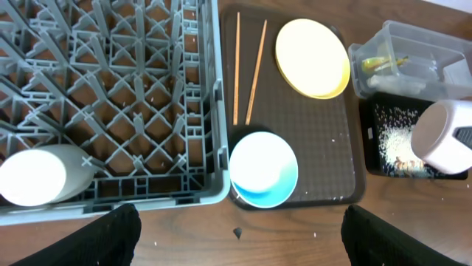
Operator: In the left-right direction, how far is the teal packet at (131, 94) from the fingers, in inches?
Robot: I can't answer that: there isn't a teal packet in the photo.
